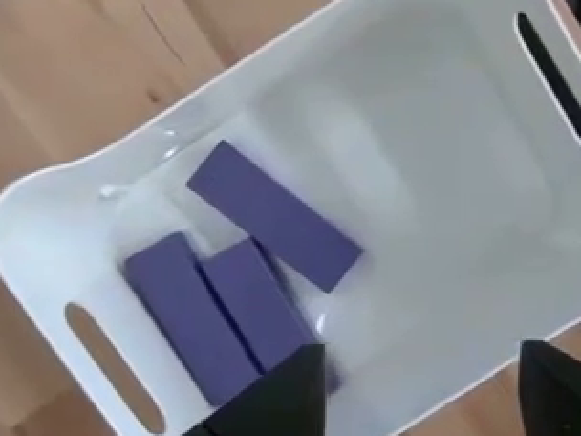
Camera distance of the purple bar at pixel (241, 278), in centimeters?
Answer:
Somewhere near 26.5 cm.
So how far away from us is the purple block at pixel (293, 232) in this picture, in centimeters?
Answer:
It's roughly 26.2 cm from the lens.
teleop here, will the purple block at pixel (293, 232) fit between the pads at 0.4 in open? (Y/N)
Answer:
N
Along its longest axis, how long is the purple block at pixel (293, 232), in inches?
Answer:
I make the purple block at pixel (293, 232) about 2.9 in.
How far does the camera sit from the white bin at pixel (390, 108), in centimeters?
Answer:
About 27.0 cm.
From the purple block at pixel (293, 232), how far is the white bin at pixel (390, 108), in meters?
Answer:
It comes to 0.069 m.
